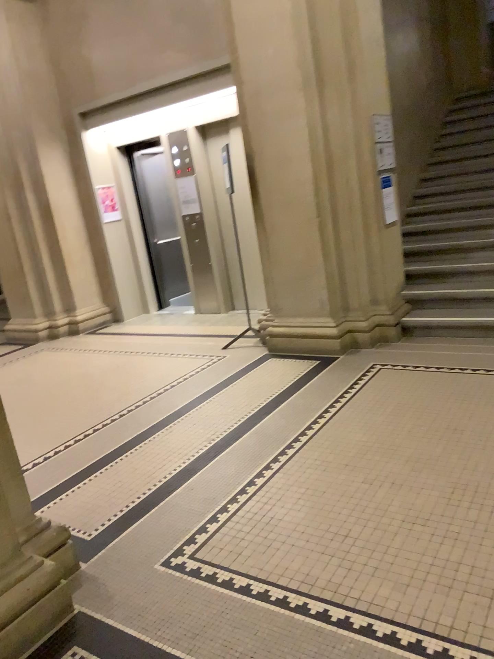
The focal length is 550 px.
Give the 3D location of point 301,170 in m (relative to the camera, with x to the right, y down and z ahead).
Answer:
(0.43, -1.20, 4.29)

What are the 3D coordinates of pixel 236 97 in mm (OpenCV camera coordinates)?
(-78, -1918, 4672)

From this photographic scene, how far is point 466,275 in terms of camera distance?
4922mm

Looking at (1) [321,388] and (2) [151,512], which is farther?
(1) [321,388]

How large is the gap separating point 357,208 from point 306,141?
69cm

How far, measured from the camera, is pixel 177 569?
85.7 inches

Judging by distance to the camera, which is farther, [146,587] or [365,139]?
[365,139]

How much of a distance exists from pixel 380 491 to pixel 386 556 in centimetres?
44

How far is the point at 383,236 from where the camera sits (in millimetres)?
4617

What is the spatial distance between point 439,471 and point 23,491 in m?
1.82

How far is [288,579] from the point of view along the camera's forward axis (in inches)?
79.8

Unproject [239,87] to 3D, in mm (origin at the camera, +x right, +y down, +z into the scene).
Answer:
(-54, -1949, 4539)

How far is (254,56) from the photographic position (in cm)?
425

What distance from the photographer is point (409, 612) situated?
1.79 metres

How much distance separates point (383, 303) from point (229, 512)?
273 cm

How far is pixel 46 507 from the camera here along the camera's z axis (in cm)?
280

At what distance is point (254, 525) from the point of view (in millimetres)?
2385

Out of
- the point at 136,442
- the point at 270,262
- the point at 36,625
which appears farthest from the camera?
the point at 270,262

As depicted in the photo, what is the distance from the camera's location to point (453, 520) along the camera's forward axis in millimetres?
2209

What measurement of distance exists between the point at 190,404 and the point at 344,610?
2.24m

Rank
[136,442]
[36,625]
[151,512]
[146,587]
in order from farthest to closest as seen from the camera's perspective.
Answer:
[136,442] > [151,512] > [146,587] > [36,625]

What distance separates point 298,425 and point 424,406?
0.76m

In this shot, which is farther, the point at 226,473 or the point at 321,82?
the point at 321,82
